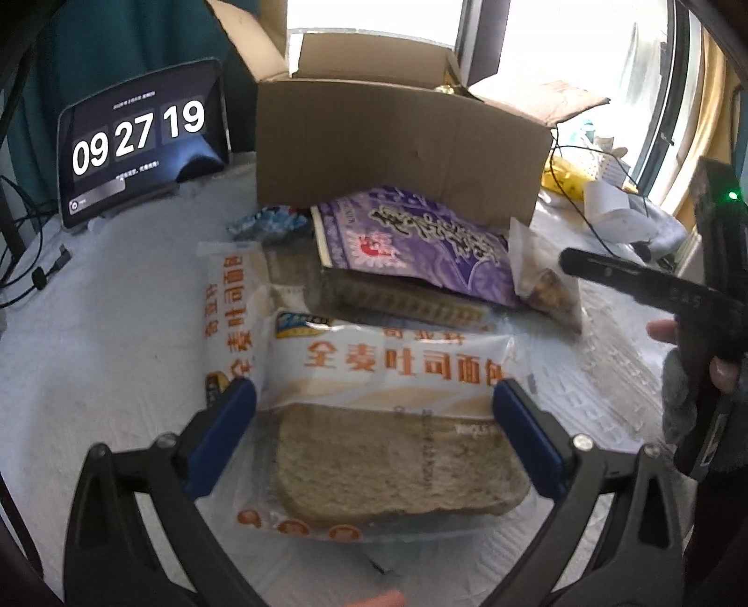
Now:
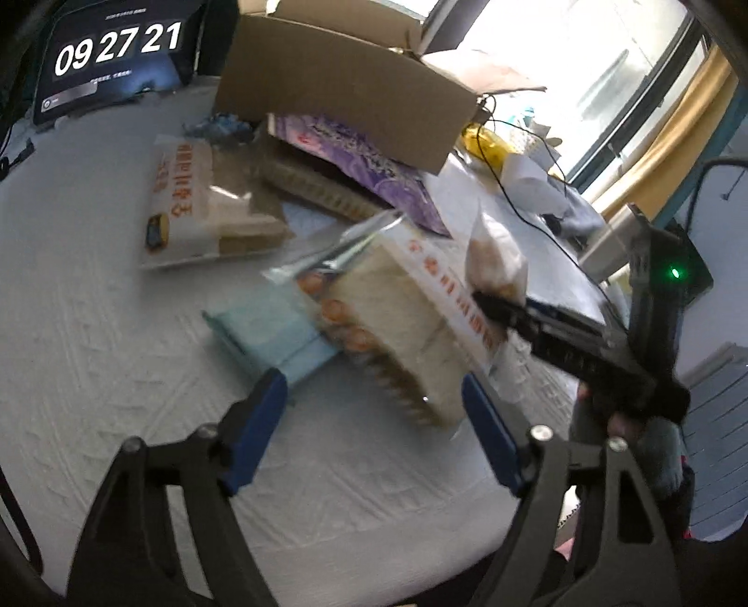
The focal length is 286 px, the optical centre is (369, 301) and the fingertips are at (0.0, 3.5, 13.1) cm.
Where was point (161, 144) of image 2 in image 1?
[205, 257]
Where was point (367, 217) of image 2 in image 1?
[477, 327]
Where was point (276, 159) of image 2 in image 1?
[350, 280]
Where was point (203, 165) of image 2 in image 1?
[259, 288]
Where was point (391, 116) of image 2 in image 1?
[463, 173]
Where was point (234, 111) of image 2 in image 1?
[284, 202]
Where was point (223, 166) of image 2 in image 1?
[284, 284]
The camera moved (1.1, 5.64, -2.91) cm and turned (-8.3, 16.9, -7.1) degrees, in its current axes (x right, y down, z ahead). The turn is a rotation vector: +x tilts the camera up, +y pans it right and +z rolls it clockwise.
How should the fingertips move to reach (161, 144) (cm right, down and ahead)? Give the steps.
Same point in image 1: (205, 257)
Lens distortion: too large to triangulate
Depth ~ 15.6 cm
Right of the camera ~ -16.6 cm
Down from the camera ~ -12.5 cm
Offset = (right, down, depth) - fingertips = (-16.6, -12.5, 15.6) - (0.0, 3.5, 13.1) = (-16.6, -16.0, 2.5) cm
Would closing now pinch that exact spot? no
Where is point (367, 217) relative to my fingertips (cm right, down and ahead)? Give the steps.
Same point in image 1: (477, 327)
Lens distortion: small
Corrected for the turn = (477, 327) rotated by (8.3, -16.9, 7.1) degrees = (386, 292)
Shift in y = 292 - 217 = 75 px
Pixels from centre = 292 - 301 = -9 px
Depth = (focal length * move down - pixels from centre * move ahead) / shift = (286 * 5.64 - (-9) * (-2.91)) / 75 = (1613.04 - 26.19) / 75 = 1586.85 / 75 = 21.2 cm
Right of the camera ~ -0.2 cm
Down from the camera ~ -6.4 cm
Offset = (right, down, depth) - fingertips = (-0.2, -6.4, 21.2) - (0.0, 3.5, 13.1) = (-0.2, -9.9, 8.1) cm
Would closing now pinch that exact spot? no
